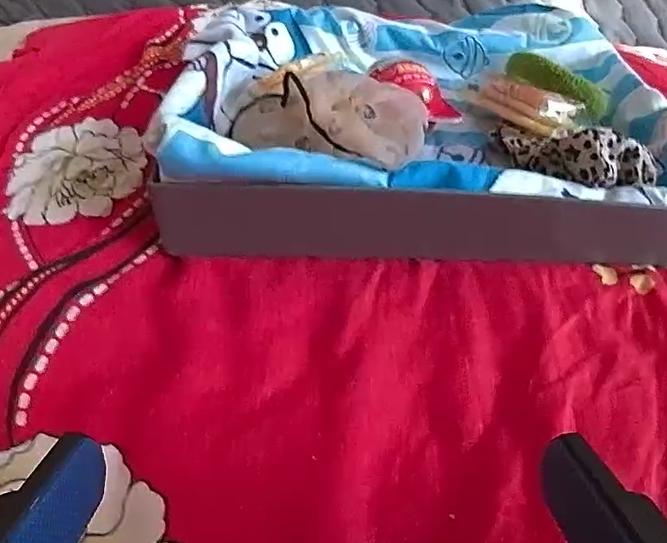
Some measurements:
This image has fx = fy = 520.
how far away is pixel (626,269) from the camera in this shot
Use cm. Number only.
24
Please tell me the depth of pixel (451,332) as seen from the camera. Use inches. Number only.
8
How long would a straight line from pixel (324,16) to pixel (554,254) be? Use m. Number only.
0.25
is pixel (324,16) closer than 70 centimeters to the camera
yes
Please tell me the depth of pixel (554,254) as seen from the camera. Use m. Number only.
0.24
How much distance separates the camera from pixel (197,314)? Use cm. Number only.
20
